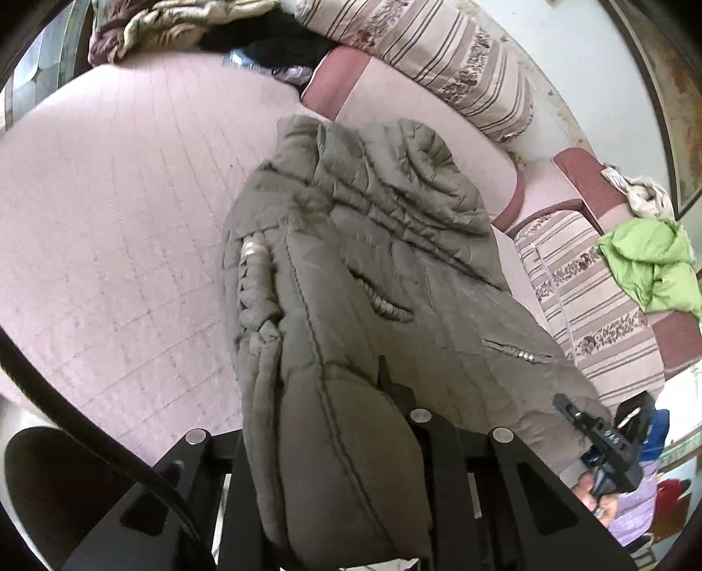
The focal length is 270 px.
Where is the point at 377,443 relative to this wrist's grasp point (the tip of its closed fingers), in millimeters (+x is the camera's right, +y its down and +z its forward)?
(8, 4, -68)

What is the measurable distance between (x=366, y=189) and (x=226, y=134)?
23.7 cm

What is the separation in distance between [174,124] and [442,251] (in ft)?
1.508

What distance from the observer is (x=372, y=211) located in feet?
1.126

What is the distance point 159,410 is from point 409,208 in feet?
1.216

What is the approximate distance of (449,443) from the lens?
65 mm

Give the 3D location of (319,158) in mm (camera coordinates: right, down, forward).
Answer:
(-39, -175, 317)

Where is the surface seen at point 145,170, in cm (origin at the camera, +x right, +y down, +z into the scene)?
(-24.0, -14.5, 22.6)

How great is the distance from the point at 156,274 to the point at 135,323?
0.049 metres

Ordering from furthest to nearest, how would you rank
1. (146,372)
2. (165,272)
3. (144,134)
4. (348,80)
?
(348,80), (144,134), (165,272), (146,372)

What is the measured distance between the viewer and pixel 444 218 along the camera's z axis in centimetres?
37.4

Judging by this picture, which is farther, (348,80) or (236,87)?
(348,80)

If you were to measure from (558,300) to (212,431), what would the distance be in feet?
3.033

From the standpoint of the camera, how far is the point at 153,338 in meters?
0.170

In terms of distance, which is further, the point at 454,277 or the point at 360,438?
the point at 454,277

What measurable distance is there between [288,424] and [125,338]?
0.181 meters

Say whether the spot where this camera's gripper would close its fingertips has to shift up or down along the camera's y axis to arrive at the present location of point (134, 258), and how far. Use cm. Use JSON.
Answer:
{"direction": "up", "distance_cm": 6.6}

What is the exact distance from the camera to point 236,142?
13.14 inches

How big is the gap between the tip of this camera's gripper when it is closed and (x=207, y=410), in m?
0.127

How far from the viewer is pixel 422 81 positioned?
565 millimetres

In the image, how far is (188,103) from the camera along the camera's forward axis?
0.317 meters

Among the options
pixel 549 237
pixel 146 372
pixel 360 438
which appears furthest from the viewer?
pixel 549 237

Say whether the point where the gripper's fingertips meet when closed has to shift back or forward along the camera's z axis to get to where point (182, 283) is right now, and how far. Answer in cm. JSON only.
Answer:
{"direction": "forward", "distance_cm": 7.4}

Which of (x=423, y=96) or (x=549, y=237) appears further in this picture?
(x=549, y=237)

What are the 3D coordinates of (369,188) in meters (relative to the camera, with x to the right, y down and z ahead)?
(0.026, -0.138, 0.334)

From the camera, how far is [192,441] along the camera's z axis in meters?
0.062

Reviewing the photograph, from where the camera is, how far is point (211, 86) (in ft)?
1.213
